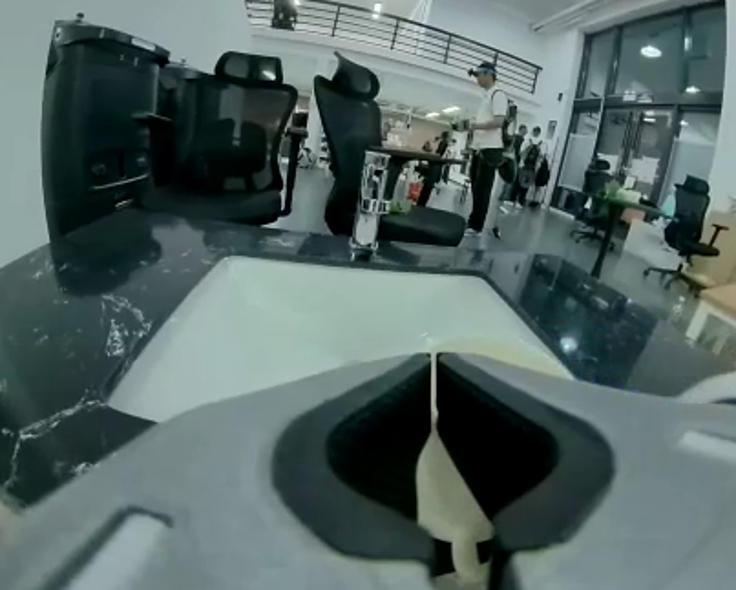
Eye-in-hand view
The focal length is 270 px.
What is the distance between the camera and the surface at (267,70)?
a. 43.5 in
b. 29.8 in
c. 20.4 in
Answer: a. 43.5 in
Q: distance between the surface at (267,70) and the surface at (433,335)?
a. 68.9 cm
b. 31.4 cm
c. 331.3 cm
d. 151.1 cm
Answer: d. 151.1 cm
